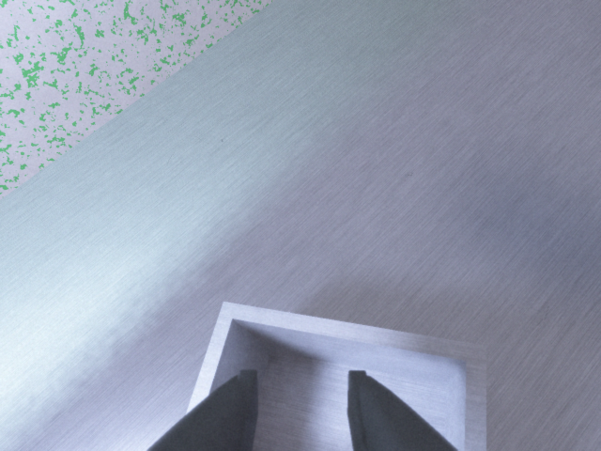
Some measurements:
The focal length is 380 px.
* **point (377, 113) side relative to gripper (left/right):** right
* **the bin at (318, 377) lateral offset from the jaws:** right by 0.4 in
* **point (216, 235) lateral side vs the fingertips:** left
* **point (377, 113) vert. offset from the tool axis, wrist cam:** up by 3.6 in
